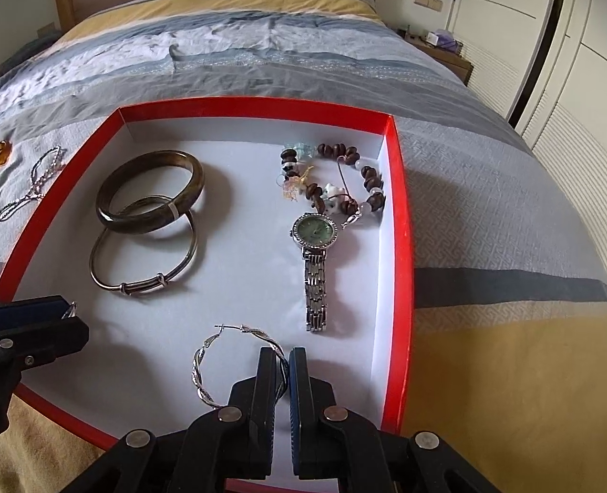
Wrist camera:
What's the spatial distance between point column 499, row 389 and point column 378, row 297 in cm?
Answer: About 8.4 cm, straight-line.
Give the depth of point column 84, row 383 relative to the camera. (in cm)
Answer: Its depth is about 10.3 cm.
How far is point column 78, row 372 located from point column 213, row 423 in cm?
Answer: Around 9.7 cm.
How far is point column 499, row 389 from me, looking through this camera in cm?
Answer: It's about 11.3 cm away.
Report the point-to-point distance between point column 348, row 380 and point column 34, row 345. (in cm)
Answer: They're about 14.0 cm apart.
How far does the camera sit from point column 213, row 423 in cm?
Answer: 6.8 cm.
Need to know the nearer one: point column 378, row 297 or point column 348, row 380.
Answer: It looks like point column 348, row 380 is nearer.
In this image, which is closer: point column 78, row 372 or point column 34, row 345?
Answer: Point column 34, row 345 is nearer the lens.
